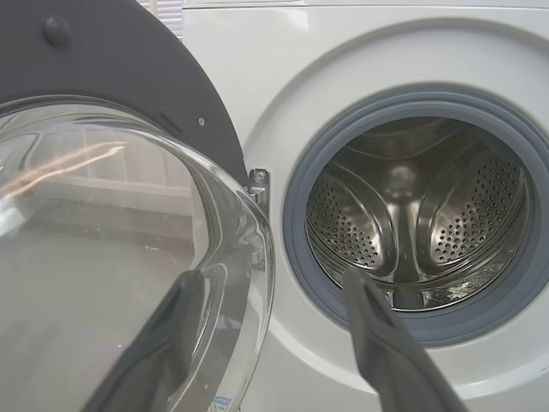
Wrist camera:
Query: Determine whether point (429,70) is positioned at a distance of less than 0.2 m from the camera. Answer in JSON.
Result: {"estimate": false}
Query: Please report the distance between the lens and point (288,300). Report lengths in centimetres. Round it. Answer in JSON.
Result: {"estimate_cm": 54}
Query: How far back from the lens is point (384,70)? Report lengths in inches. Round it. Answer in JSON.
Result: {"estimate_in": 17}
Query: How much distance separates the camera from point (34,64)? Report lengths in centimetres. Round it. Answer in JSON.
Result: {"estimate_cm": 21}
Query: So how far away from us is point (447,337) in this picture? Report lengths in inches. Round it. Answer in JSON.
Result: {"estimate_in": 19}
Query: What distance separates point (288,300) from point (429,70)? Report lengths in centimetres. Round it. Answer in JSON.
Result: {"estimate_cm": 35}
